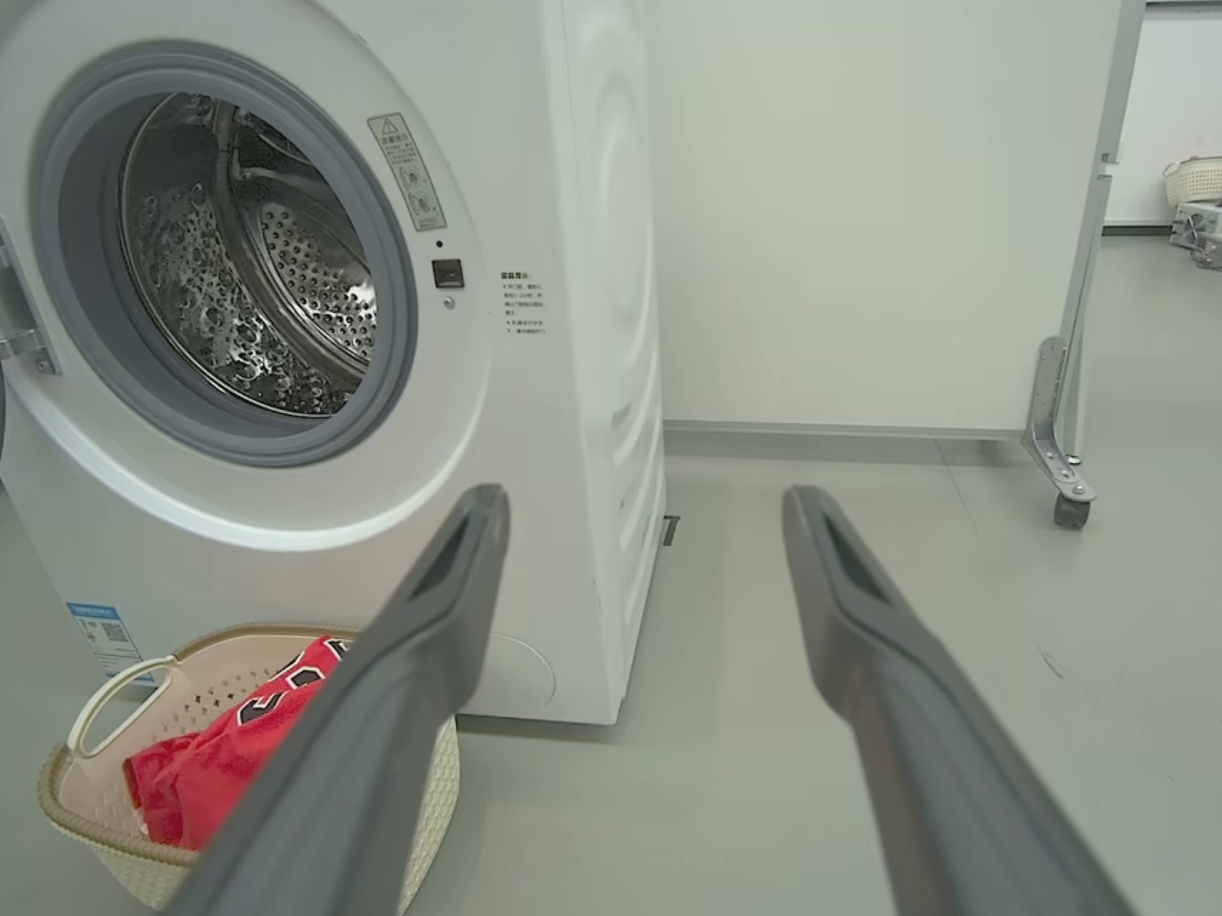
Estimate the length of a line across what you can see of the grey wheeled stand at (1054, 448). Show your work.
True size ≈ 27.3 cm
Edges: (1039, 350), (1067, 526)
Size in pixels = √((1067 - 1039)² + (526 - 350)²) = 178 px
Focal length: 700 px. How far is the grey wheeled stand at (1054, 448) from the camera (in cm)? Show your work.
Distance from the camera = focal length × true size / size in pixels = 700 × 27.3 / 178 = 107.4 cm
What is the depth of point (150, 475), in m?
0.649
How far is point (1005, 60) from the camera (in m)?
0.887
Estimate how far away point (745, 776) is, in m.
0.667
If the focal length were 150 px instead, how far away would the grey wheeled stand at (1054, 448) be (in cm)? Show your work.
Distance from the camera = focal length × true size / size in pixels = 150 × 27.3 / 178 = 23.0 cm
